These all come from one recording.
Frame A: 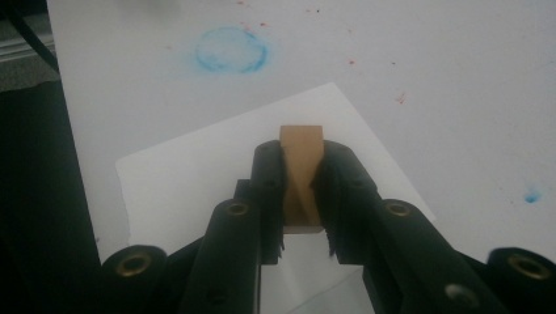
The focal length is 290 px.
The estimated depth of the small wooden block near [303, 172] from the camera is 3.9 inches.
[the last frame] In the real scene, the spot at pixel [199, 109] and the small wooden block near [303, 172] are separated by 3.9 inches, point to point.
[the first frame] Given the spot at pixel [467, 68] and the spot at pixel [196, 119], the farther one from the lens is the spot at pixel [467, 68].
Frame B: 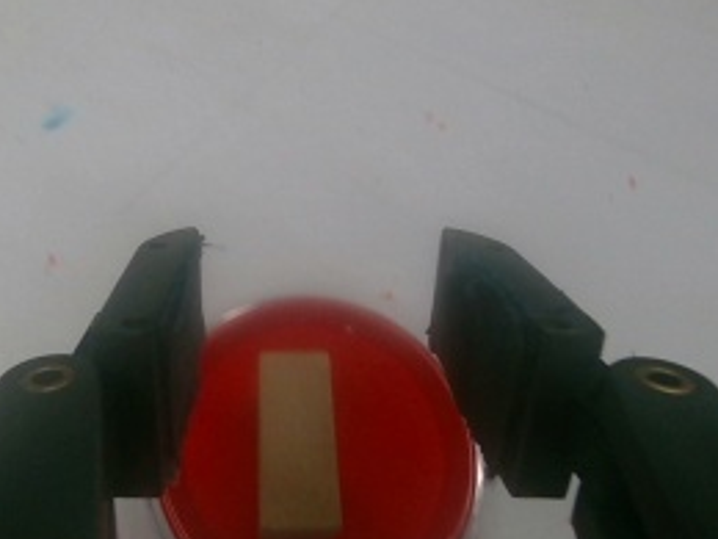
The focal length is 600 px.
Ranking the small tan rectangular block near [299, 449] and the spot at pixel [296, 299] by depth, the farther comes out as the spot at pixel [296, 299].
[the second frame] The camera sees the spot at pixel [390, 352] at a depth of 6.2 inches.
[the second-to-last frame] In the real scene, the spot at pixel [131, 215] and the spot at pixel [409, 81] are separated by 7.7 inches, point to point.
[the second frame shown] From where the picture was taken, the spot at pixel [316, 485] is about 4.4 inches away.
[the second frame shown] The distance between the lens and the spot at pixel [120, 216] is 7.1 inches.
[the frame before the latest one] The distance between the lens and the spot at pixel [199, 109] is 6.8 inches.
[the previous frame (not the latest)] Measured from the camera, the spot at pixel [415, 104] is 7.5 inches away.
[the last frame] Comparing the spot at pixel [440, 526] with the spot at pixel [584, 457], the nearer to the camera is the spot at pixel [584, 457].
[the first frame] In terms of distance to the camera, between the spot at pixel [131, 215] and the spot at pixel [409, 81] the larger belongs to the spot at pixel [409, 81].
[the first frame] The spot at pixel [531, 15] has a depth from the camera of 10.0 inches.
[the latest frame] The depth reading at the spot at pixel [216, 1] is 9.8 inches.
